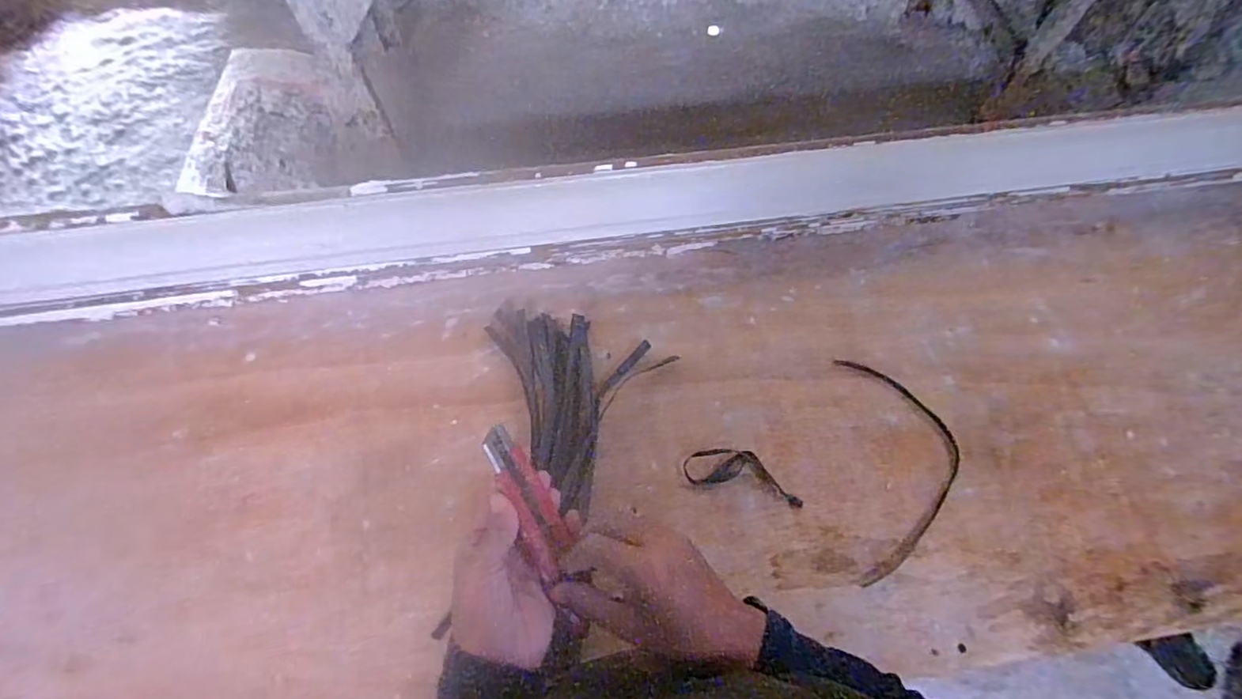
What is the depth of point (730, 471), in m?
0.572
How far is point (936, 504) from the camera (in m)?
0.572
